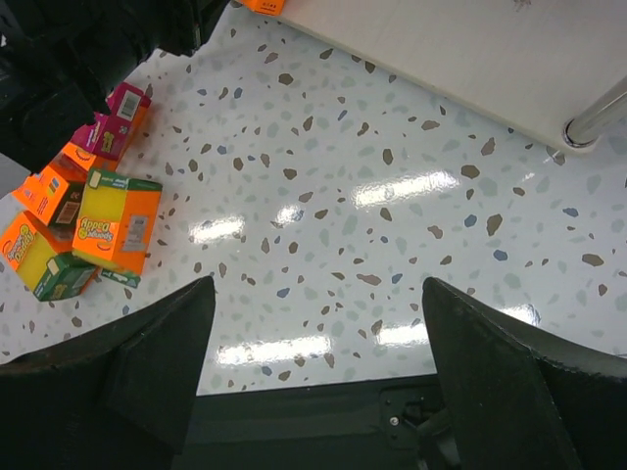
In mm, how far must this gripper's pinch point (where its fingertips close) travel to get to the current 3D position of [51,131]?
285

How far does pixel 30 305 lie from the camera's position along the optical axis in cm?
62.9

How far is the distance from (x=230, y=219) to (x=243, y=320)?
139mm

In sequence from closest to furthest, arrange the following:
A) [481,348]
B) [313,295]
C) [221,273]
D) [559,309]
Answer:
[481,348]
[559,309]
[313,295]
[221,273]

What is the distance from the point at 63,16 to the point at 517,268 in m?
0.48

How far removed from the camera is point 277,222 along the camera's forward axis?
1.685ft

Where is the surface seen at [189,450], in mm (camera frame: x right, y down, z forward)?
(-186, 297, 539)

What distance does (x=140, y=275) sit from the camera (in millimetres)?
570

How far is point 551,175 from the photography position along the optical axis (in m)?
0.43

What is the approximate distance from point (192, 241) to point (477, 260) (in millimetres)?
379

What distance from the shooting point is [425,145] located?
1.521 ft

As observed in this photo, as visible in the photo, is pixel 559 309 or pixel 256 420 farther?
pixel 256 420

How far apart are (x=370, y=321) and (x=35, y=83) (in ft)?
1.32

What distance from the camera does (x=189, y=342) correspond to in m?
0.12

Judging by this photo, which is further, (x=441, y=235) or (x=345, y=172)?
(x=345, y=172)

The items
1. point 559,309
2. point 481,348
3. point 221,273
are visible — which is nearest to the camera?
point 481,348

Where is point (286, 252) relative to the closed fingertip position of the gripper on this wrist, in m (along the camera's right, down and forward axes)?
(-0.044, -0.003, 0.360)

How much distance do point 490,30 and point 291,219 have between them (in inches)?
12.02

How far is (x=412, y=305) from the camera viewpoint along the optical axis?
46.5 cm

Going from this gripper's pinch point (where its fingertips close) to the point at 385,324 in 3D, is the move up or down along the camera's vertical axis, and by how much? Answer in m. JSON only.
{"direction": "down", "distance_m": 0.085}

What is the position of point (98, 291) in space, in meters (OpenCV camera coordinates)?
(-0.345, 0.078, 0.591)

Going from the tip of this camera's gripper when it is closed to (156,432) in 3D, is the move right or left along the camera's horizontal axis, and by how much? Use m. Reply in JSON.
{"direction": "left", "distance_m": 0.041}

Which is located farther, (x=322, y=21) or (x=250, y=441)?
(x=250, y=441)

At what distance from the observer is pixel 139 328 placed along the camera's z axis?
0.303ft

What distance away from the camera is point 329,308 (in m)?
0.49

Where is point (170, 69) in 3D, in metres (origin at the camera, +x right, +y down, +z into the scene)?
(-0.221, -0.253, 0.562)

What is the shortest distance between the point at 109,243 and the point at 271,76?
310mm
